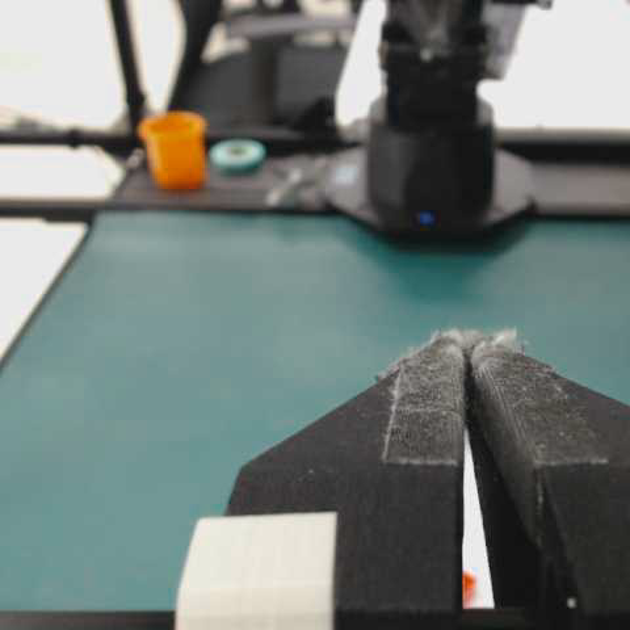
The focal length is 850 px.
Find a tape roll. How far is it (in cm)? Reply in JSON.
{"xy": [238, 155], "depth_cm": 91.1}
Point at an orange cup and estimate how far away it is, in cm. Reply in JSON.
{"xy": [176, 148], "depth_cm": 83.5}
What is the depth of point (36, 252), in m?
0.755
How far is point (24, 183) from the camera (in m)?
0.882
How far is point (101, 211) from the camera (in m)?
0.818
